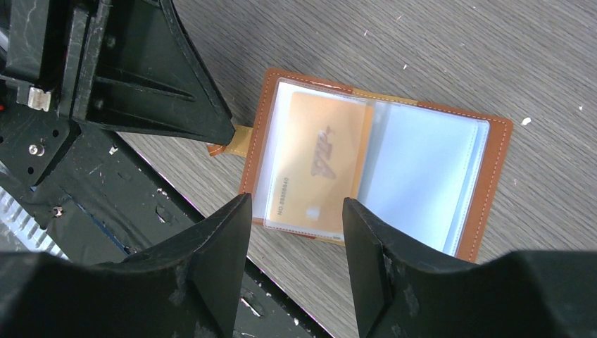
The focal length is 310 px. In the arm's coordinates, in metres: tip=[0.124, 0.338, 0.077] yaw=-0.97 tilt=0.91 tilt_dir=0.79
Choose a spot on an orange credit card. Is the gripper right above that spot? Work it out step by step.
Orange credit card: pixel (320, 165)
Where the gripper would land: (313, 196)
Offset right in the image ~ 0.004 m
Offset up in the image ~ 0.020 m
Image right, in the arm's axes = (cos(yaw), sin(yaw)) = (cos(-0.97), sin(-0.97)) = (0.565, -0.825)
Image up, in the arm's axes = (-sin(yaw), cos(yaw)) = (0.825, 0.565)
Move = offset right * image right + offset up * image up = 0.004 * (0.565, -0.825) + 0.020 * (0.825, 0.565) = (0.019, 0.008) m
Goal = tip + move = (0.124, 0.338) + (0.019, 0.008) = (0.143, 0.346) m
Length of the move = sqrt(0.019**2 + 0.008**2) = 0.021 m
Lined up (within 0.02 m)? 0.021 >= 0.02, so no
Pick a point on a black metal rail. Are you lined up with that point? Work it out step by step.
Black metal rail: pixel (105, 204)
Where the gripper would land: (313, 196)
Offset right in the image ~ -0.173 m
Offset up in the image ~ -0.011 m
Image right, in the arm's axes = (cos(yaw), sin(yaw)) = (cos(-0.97), sin(-0.97)) = (0.565, -0.825)
Image up, in the arm's axes = (-sin(yaw), cos(yaw)) = (0.825, 0.565)
Move = offset right * image right + offset up * image up = -0.173 * (0.565, -0.825) + (-0.011) * (0.825, 0.565) = (-0.107, 0.137) m
Goal = tip + move = (0.124, 0.338) + (-0.107, 0.137) = (0.017, 0.475) m
Length of the move = sqrt((-0.107)**2 + 0.137**2) = 0.174 m
Lined up (within 0.02 m)? 0.174 >= 0.02, so no
